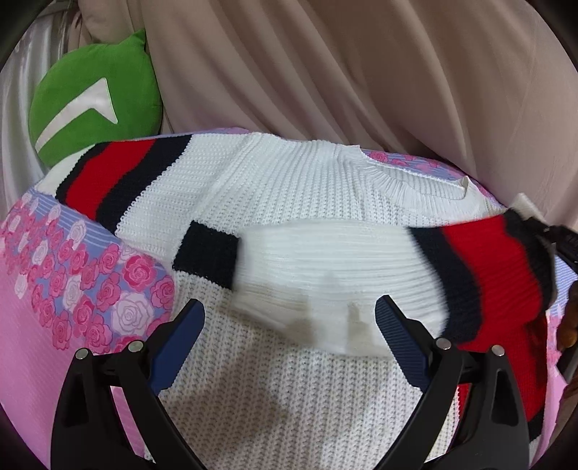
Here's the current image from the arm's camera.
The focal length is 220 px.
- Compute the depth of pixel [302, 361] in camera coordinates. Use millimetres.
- 126 mm.
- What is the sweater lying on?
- The sweater is lying on a flowered bedsheet.
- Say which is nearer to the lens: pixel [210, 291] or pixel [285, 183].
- Pixel [210, 291].
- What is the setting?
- A bed with floral bedding
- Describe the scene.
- A white knit garment with red and black bands on its sleeves is spread out on floral bedding, with one sleeve folded across its front. A green cushion with a white chevron sits behind it, near a draped-looking brownish-grey backdrop. Black gripper fingers reach in from the bottom, and part of another dark device shows at the right edge.
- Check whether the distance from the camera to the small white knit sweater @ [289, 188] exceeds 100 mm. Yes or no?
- Yes.
